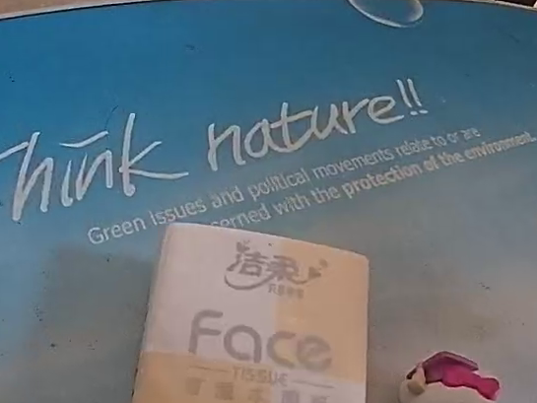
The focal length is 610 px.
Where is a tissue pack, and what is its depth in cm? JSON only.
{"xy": [247, 388], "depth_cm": 11.4}
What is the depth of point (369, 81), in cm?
19.2
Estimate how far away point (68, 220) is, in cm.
15.4
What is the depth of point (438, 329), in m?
0.150
